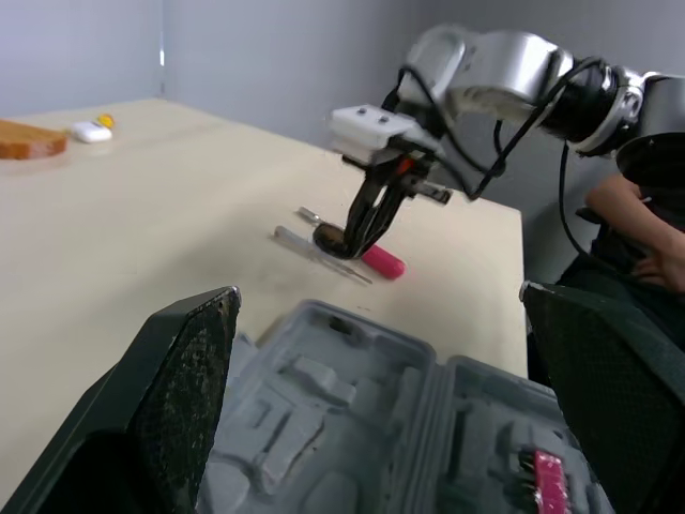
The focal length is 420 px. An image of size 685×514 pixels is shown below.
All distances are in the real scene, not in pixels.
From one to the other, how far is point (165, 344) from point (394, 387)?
24.6cm

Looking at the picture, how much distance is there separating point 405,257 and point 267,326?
0.20 m

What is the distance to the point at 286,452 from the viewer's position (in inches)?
9.10

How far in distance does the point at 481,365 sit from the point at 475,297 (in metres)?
0.13

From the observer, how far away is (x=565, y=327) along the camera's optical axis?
0.09 meters

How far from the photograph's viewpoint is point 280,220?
49.4 cm

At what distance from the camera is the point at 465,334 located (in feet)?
1.23

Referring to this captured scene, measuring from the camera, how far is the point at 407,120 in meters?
0.29

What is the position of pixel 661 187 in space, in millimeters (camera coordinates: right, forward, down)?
(241, 323, -53)

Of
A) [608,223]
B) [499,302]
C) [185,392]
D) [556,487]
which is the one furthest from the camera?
[608,223]

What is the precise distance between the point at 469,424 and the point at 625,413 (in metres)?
0.23

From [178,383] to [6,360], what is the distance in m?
0.26

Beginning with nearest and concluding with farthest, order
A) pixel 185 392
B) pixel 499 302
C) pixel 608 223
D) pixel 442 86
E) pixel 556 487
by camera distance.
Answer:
1. pixel 185 392
2. pixel 556 487
3. pixel 442 86
4. pixel 499 302
5. pixel 608 223

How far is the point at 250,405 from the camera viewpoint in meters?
0.25

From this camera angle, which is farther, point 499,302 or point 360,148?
point 499,302

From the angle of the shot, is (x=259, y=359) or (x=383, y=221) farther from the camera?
(x=383, y=221)

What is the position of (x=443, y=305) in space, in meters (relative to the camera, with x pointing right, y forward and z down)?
(0.093, 0.411, 0.047)

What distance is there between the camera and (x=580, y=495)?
246 mm

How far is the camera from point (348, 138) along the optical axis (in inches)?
11.23

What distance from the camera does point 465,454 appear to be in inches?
10.08

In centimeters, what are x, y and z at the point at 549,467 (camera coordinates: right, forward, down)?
(12.1, 25.2, 12.6)

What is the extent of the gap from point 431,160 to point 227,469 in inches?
9.36

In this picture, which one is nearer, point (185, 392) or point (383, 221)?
point (185, 392)
